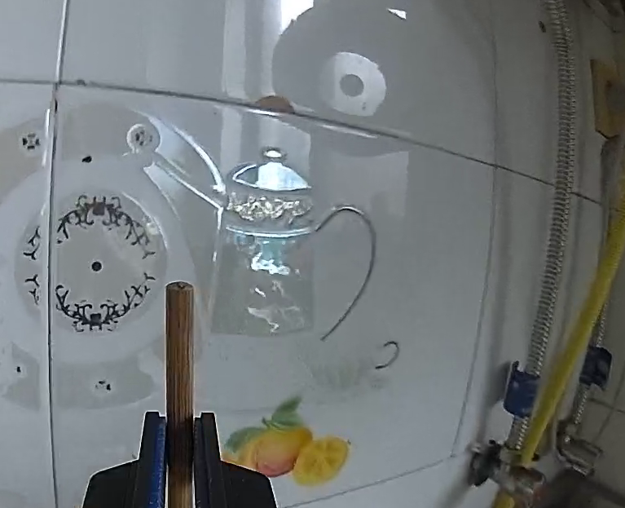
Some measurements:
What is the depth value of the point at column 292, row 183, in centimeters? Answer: Somewhere near 28.2 cm.
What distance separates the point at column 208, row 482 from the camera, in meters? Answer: About 0.086 m.
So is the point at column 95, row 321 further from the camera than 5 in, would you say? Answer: yes
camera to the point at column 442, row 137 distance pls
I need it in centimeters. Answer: Somewhere near 35.2 cm.
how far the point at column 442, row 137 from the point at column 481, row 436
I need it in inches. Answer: Close to 10.7 in.
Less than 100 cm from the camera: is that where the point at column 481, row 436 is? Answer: yes
